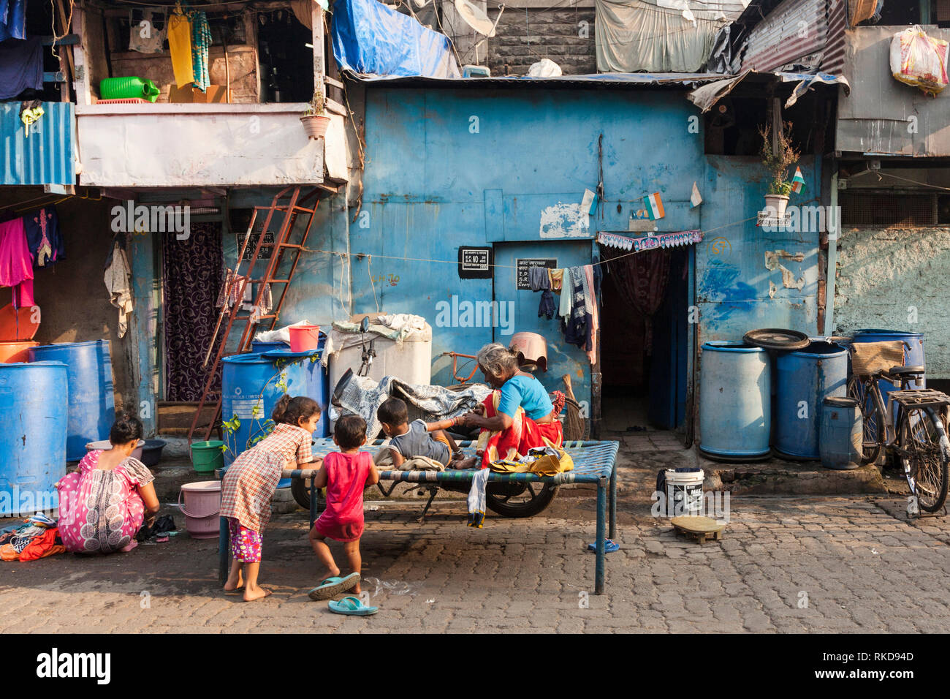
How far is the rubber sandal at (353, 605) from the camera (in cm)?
467.2
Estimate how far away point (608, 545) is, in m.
5.996
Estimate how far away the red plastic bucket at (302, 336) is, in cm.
828.1
